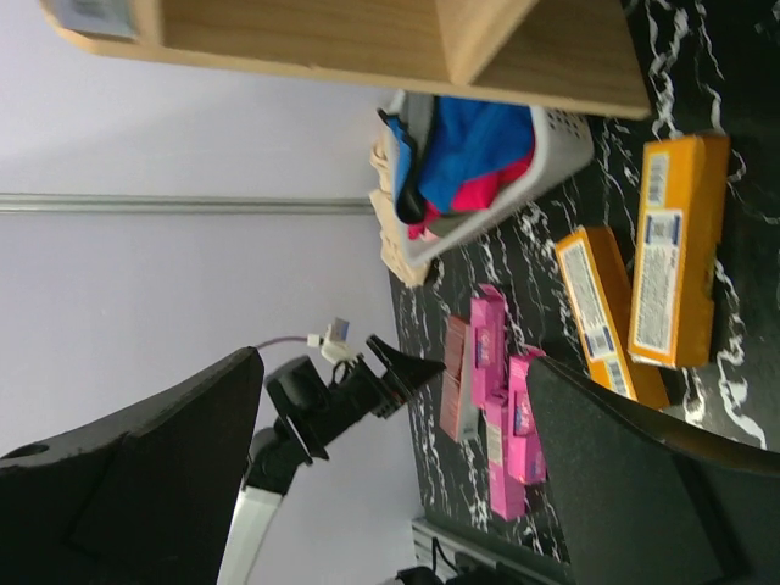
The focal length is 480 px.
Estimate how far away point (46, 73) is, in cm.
61.3
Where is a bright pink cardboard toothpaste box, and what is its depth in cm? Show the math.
Position in the image: (527, 466)
Edge pixels: (526, 355), (526, 484)
Span in the image = 484 - 355 = 129 px
Actual span ≈ 16.5 cm
Depth = focal length × actual span / span in the image = 480 × 16.5 / 129 = 61.4 cm
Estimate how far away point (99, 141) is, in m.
0.77
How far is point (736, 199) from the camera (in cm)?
37.8
